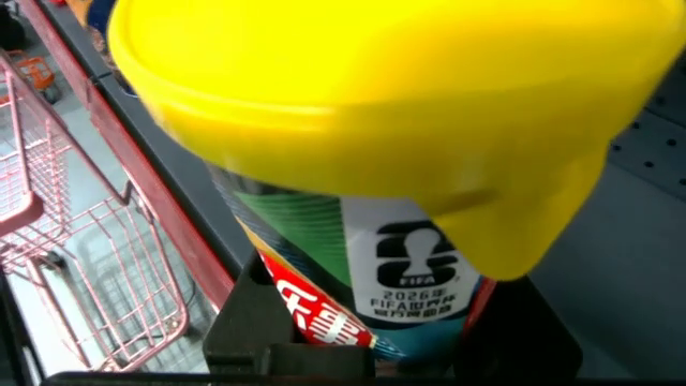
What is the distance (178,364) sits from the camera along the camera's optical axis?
1.035 meters

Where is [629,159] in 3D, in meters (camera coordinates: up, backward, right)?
(0.026, -0.277, 0.224)

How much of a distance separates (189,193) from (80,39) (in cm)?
30.8

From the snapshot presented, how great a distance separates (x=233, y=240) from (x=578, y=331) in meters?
0.224

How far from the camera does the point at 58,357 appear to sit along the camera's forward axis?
1052mm

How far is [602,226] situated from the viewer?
0.249m

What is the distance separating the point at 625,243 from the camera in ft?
0.789

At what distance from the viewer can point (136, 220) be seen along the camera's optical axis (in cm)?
128.4

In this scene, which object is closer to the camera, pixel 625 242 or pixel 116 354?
pixel 625 242

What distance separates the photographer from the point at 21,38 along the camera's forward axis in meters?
2.085

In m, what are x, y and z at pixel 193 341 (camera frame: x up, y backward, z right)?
(-0.449, -1.062, -0.451)

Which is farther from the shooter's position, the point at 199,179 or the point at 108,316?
the point at 108,316

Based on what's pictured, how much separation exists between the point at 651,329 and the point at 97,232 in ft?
4.977

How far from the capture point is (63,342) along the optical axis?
1.054 m

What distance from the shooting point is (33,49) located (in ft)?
6.779

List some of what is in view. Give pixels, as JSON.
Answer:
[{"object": "cart", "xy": [64, 214]}]

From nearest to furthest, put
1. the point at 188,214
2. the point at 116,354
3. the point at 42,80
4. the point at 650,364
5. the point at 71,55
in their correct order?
1. the point at 650,364
2. the point at 188,214
3. the point at 71,55
4. the point at 116,354
5. the point at 42,80

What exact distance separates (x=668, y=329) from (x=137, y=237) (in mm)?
1396
